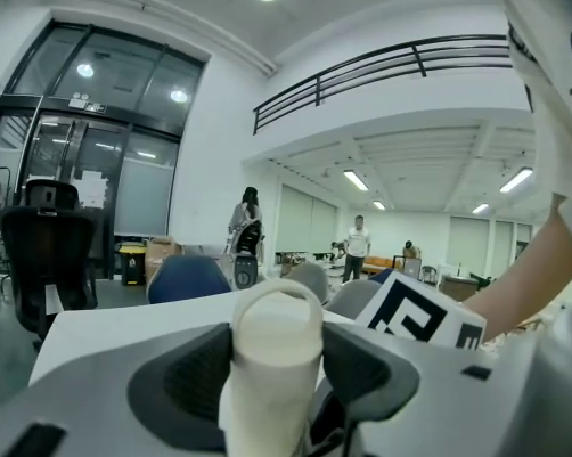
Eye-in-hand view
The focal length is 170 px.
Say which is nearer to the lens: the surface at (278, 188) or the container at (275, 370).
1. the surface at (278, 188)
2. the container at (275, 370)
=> 2
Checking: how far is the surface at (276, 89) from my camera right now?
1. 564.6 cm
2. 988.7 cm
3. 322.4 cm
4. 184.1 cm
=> 3
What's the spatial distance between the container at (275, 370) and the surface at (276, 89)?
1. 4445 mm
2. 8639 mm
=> 1
